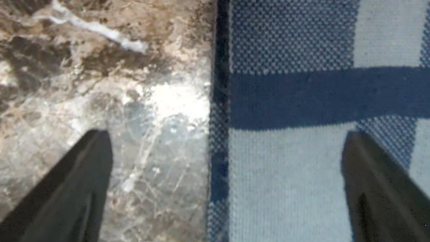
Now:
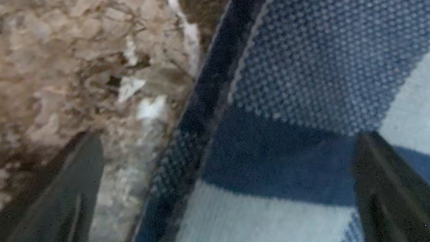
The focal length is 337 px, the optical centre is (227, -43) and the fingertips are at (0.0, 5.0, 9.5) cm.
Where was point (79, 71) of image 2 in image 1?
[197, 9]
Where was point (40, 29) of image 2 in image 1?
out of view
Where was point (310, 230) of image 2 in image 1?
[327, 145]
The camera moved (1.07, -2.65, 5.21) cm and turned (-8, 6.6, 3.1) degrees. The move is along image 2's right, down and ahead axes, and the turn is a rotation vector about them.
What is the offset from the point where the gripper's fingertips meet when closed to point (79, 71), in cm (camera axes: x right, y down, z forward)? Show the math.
Same point in image 1: (197, 9)
Lens distortion: small
Without the rotation = (197, 9) rotated by (8, -6.6, -3.1) degrees = (159, -35)
Parallax in y = -35 - 71 = -106 px
Pixels from centre = -35 - (-43) = 8 px
Depth = (focal length × move down - pixels from centre × move ahead) / parallax = (337 × (-2.65) - 8 × 5.21) / (-106) = (-893.05 - 41.68) / (-106) = -934.73 / (-106) = 8.8 cm
Right of the camera ≈ -3.9 cm
Down from the camera ≈ 2.8 cm
From the fingertips = (right, down, depth) - fingertips = (-3.9, 2.8, 8.8) - (0.0, 5.0, 9.5) = (-3.9, -2.2, -0.7) cm
Between the fingers? no
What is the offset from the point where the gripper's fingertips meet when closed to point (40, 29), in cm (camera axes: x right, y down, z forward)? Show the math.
Same point in image 1: out of view, so can't triangulate
Depth by eye ≈ 8.4 cm
Right of the camera = (x - centre x) × depth / focal length = (40 - 227) × 8.4 / 337 = -4.7 cm
Down from the camera = (y - centre y) × depth / focal length = (29 - (-43)) × 8.4 / 337 = 1.8 cm
From the fingertips = (right, down, depth) - fingertips = (-4.7, 1.8, 8.4) - (0.0, 5.0, 9.5) = (-4.7, -3.2, -1.1) cm
Between the fingers? no
